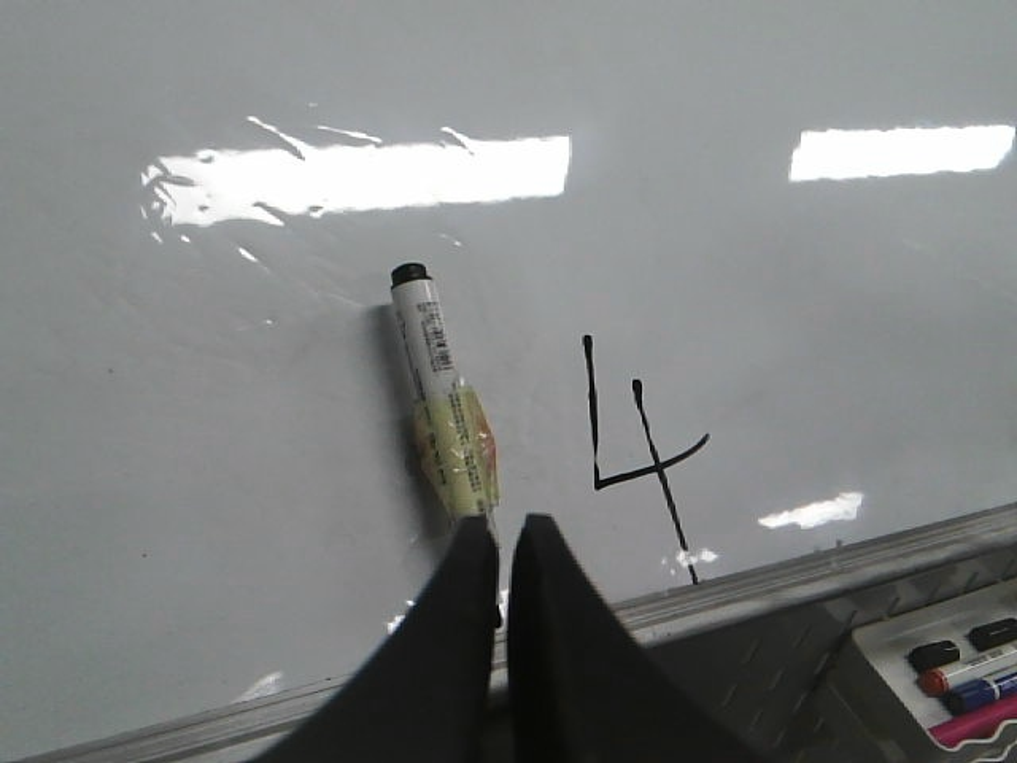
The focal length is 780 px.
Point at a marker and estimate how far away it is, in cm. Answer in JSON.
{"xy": [450, 422], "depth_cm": 26.9}
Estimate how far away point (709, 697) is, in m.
0.488
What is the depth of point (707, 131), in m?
0.369
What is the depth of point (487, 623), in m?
0.084
